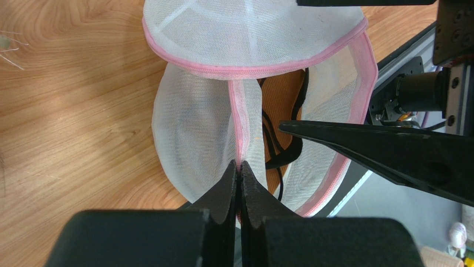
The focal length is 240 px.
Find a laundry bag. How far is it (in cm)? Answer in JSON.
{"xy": [247, 49], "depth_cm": 14.3}
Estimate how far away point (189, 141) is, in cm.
17.8
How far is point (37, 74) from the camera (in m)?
0.16
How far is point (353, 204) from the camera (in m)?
0.37
